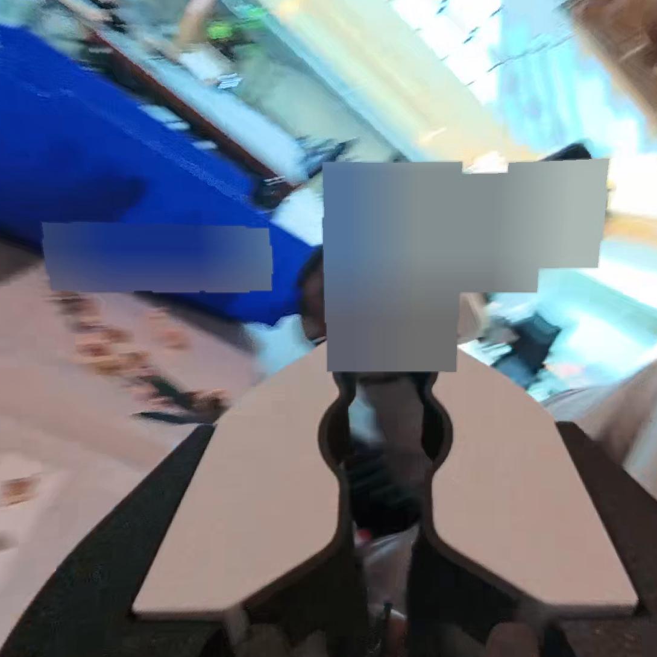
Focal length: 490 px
> depth from camera for the large blue block @ (90, 147)
About 1.1 ft.
> depth from camera for the surface at (138, 4)
About 16.0 ft.
> depth from camera for the surface at (176, 433)
About 0.9 ft.
> depth from camera for the surface at (478, 62)
About 15.5 ft.
> depth from camera for the surface at (66, 72)
About 1.6 ft.
> depth from camera for the surface at (474, 120)
About 16.4 ft.
> Give me the range from the camera to the surface at (439, 35).
About 15.4 ft.
> depth from camera for the surface at (546, 614)
About 0.2 ft.
